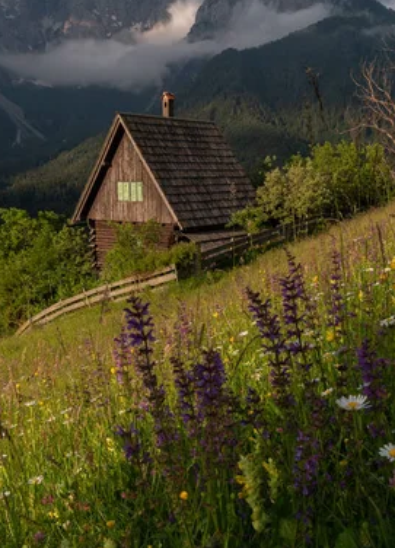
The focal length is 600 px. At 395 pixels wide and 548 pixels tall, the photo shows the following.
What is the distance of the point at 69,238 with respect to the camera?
121 feet

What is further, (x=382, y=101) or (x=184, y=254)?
(x=382, y=101)

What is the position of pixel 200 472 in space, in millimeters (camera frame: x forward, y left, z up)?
(2152, -11, -713)

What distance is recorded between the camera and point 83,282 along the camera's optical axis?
34.1 m

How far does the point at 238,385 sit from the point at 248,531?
1820mm

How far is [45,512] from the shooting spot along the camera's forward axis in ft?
8.92

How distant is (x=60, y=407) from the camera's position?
4.78 meters

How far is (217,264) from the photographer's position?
25.1 meters

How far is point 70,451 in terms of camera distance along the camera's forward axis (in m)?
3.47

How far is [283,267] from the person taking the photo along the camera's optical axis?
30.4ft

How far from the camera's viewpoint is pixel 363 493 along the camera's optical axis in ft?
6.17

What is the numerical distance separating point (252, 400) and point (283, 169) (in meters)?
29.7

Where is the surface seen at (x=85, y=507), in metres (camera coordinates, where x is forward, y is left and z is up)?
(2.59, 0.48, -1.00)

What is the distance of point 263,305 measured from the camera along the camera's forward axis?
226cm

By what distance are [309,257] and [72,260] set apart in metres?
28.7

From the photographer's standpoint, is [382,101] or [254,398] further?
[382,101]

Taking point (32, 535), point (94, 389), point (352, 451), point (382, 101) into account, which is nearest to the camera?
point (352, 451)

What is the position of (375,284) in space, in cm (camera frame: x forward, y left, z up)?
(455, -137, -8)

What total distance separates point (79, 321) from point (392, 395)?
19.0m

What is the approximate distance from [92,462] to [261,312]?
1.43 meters

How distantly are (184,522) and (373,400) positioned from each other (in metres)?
0.78

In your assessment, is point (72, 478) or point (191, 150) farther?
point (191, 150)

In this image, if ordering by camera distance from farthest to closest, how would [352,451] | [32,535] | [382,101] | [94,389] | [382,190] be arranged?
[382,101], [382,190], [94,389], [32,535], [352,451]
